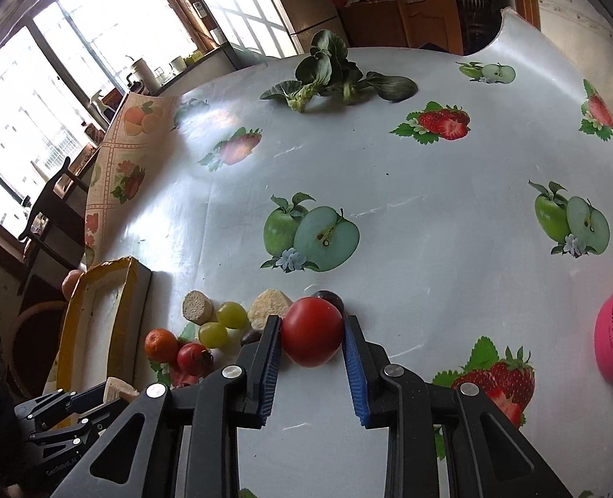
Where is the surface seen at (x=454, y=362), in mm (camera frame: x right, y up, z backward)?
(94, -71, -132)

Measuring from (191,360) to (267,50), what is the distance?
64.85 inches

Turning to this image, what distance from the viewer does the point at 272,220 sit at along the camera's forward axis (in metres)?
0.249

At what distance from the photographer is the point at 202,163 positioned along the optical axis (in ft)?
1.074

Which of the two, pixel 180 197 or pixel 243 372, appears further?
pixel 180 197

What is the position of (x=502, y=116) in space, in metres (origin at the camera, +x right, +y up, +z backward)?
(0.223, 0.154, -0.202)

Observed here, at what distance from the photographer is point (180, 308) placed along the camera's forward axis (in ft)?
0.820

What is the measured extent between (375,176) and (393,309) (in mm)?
126

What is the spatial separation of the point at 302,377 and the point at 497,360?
13.6cm

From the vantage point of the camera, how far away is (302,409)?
0.506 ft

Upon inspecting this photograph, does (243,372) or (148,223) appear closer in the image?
(243,372)

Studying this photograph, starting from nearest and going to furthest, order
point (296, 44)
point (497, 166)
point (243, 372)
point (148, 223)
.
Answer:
1. point (243, 372)
2. point (497, 166)
3. point (148, 223)
4. point (296, 44)

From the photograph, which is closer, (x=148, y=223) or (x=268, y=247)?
(x=268, y=247)

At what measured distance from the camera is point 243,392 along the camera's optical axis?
71 mm

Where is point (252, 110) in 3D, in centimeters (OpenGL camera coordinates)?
(-8.2, 20.8, -34.1)

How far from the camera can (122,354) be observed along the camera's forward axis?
207mm

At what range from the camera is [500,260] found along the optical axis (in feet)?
0.497

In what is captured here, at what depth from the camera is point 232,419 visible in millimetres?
61

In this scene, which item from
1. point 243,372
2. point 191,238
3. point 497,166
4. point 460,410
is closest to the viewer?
point 460,410

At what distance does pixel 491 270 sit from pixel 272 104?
13.64 inches

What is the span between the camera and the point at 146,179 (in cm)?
38.4

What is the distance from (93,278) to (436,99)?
572 millimetres

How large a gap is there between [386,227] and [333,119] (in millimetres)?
166
